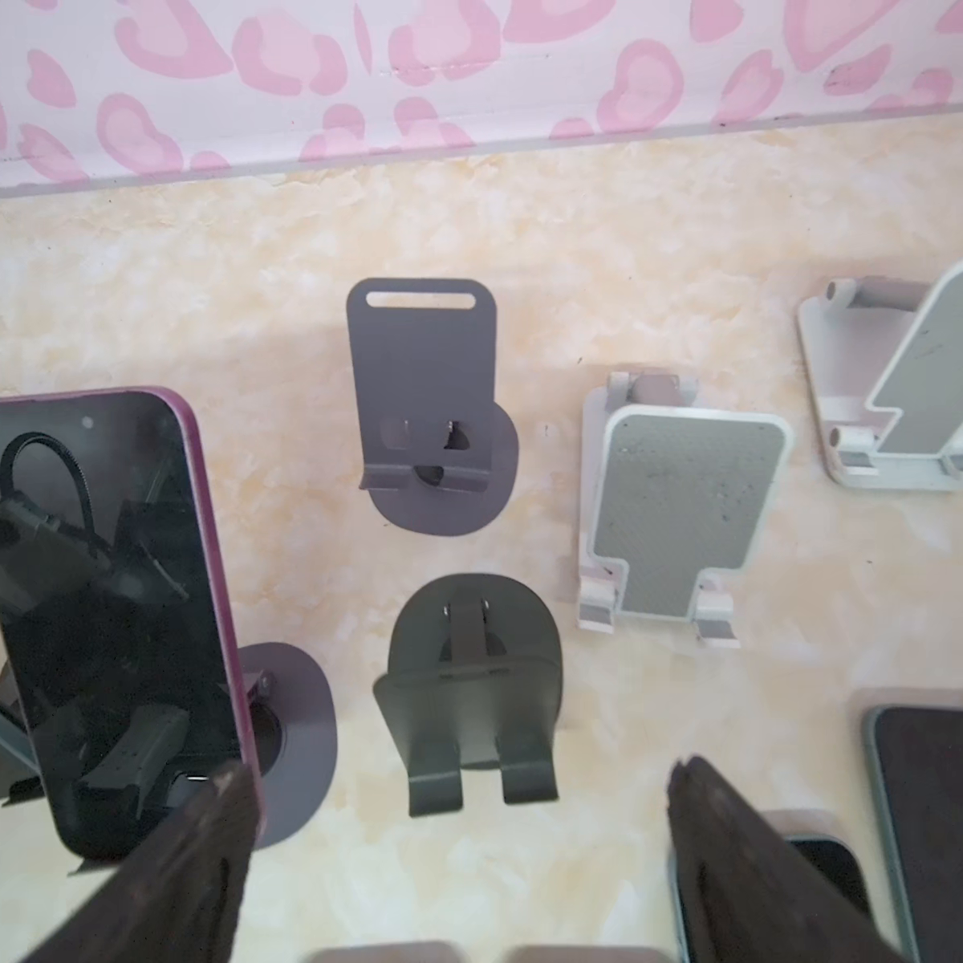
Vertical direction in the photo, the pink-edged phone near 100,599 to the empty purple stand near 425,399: up.
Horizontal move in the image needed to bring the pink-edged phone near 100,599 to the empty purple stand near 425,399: right.
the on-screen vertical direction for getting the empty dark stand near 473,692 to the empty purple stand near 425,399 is up
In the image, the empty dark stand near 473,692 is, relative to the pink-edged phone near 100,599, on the right.
